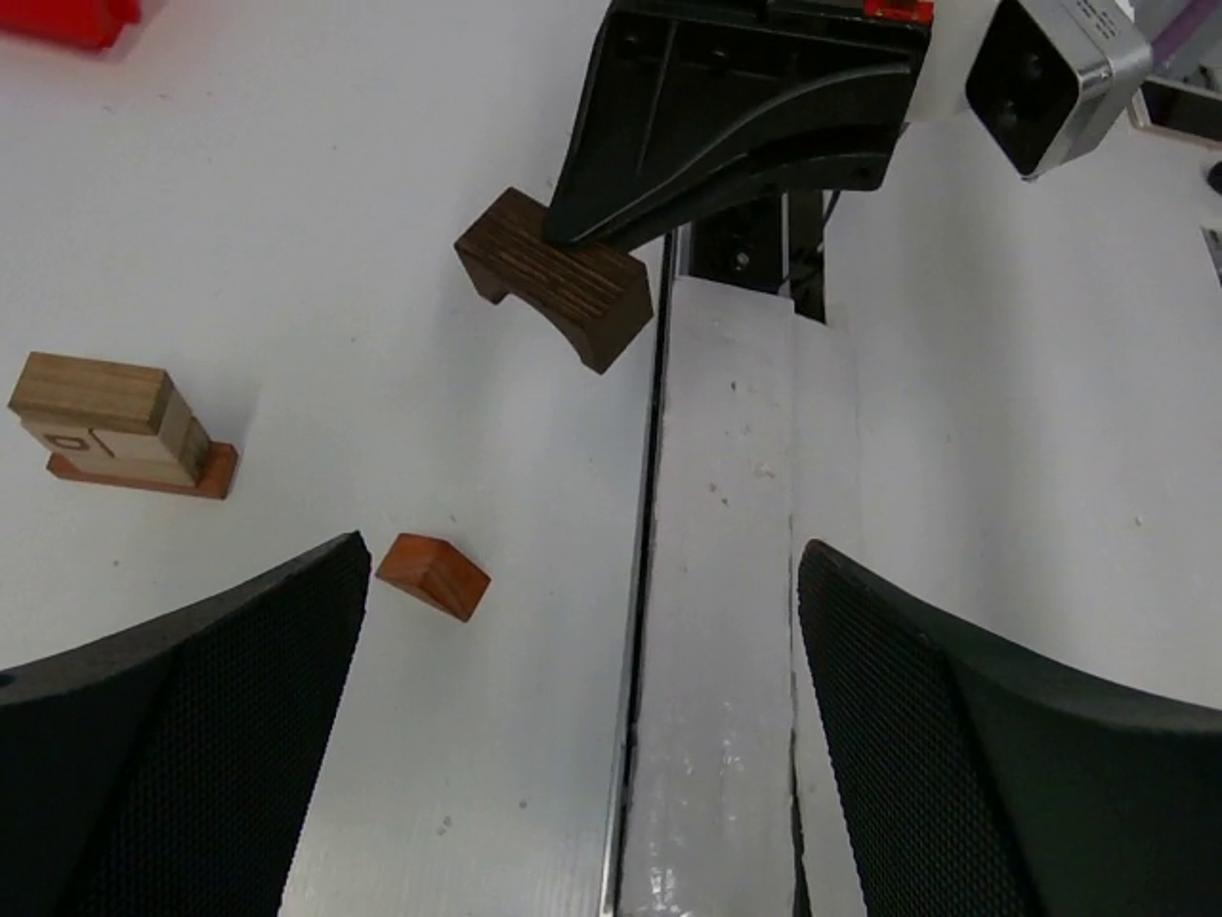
Does moving the tower leftward, as the camera sees it, eat into the gap between it and the arch?
Answer:
No
Using only one horizontal arrow key, which one, right or left, walks a crosshair from the tower onto the arch?
Answer:
Right
Under the convention that brightness falls off with distance from the lens in a depth image, which object shows up more brightly, the loose block at (434, 575) or the arch?
Answer:
The arch
If a lamp at the camera lit two equally pale objects, which would get more light, the arch or the tower?
Answer:
The arch
